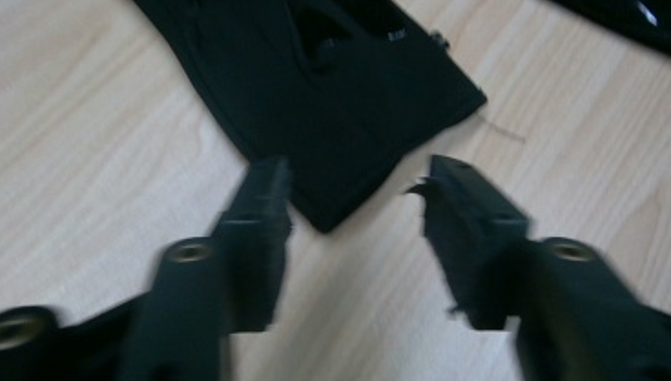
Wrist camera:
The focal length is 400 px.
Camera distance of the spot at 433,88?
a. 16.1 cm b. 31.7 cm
a. 16.1 cm
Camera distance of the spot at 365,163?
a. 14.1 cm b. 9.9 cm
a. 14.1 cm
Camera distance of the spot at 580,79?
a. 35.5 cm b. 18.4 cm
b. 18.4 cm
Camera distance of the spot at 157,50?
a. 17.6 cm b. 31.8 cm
a. 17.6 cm
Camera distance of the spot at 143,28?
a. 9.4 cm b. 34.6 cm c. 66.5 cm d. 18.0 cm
d. 18.0 cm
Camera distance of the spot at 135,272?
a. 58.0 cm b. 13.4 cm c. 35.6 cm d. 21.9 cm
b. 13.4 cm
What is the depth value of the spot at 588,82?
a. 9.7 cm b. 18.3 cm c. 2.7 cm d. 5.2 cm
b. 18.3 cm
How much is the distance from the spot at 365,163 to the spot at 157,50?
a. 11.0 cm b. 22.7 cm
a. 11.0 cm
